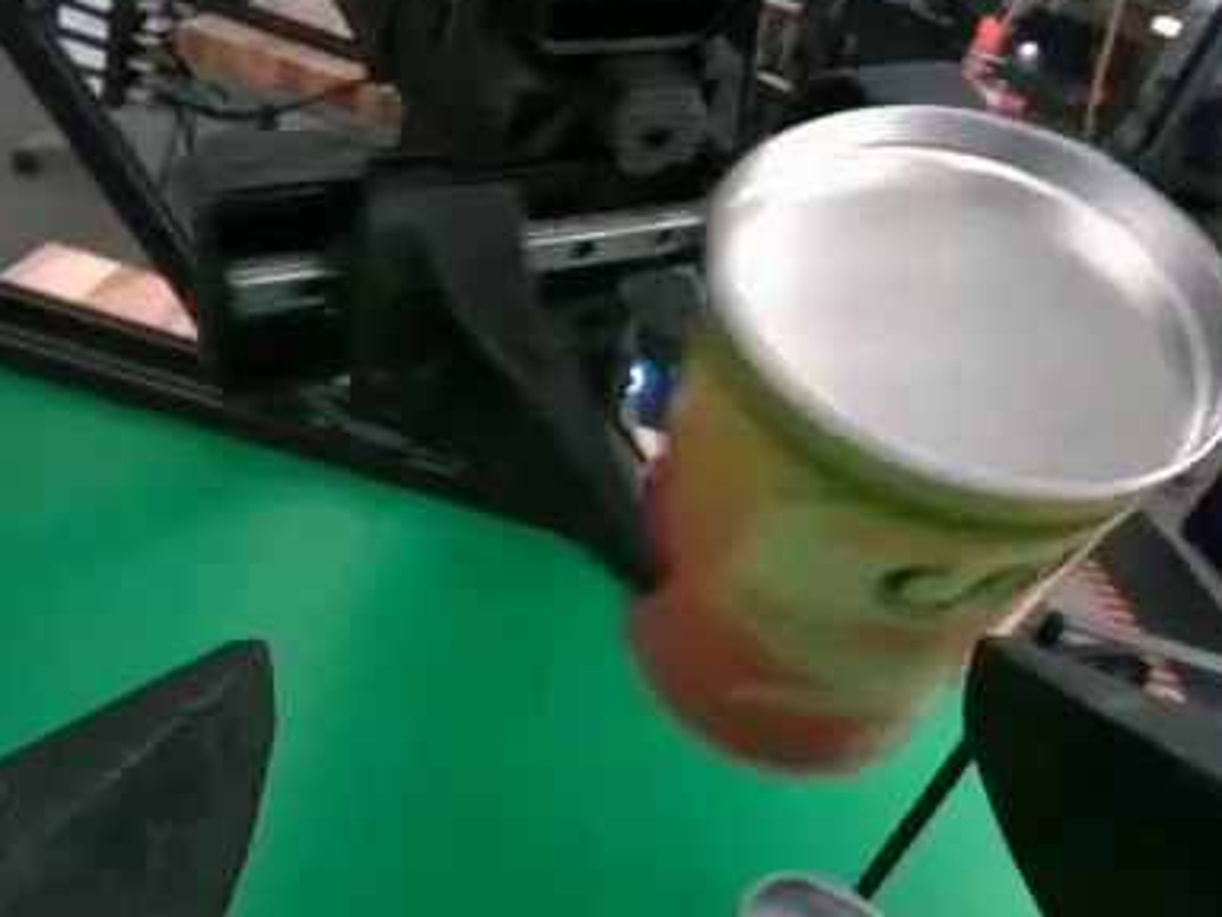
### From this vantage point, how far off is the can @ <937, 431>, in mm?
124 millimeters

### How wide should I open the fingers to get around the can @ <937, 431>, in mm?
66 millimeters

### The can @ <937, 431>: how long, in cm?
10.4 centimeters

